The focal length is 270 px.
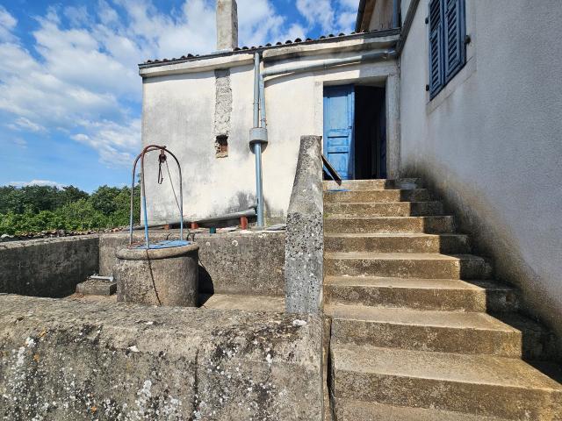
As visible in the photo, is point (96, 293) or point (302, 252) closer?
point (302, 252)

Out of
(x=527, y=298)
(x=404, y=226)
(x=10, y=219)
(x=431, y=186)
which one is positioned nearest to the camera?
(x=527, y=298)

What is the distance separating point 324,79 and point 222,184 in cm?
343

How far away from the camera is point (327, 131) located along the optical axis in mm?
6168

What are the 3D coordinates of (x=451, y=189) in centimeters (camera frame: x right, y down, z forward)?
(213, -27, 331)

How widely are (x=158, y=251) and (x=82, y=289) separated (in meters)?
1.98

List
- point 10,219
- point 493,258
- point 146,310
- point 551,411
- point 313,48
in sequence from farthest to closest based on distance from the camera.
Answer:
point 10,219 → point 313,48 → point 493,258 → point 551,411 → point 146,310

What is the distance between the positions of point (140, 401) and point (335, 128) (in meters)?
6.10

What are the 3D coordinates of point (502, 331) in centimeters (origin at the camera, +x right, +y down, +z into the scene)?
(157, 86, 188)

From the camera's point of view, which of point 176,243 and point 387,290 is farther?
point 176,243

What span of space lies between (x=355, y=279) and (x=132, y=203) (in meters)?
2.62

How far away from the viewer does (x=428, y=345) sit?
1970 millimetres

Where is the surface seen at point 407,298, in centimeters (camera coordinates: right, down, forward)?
(108, 76, 229)

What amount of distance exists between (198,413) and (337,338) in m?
1.49

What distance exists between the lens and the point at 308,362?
0.79 m

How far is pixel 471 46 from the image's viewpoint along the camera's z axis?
2869 millimetres

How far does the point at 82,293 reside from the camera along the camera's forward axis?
3.95 m

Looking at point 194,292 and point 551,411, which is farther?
point 194,292

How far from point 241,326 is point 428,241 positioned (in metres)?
2.58

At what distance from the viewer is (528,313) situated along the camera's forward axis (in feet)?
6.82

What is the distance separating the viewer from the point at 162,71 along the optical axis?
6.76 m

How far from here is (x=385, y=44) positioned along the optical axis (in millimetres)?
5559

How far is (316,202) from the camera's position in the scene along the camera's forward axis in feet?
7.36
